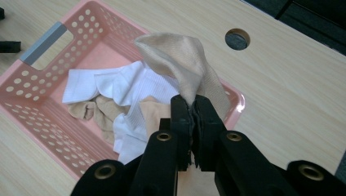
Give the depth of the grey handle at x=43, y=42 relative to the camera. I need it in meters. 0.261
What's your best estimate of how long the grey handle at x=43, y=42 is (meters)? 0.077
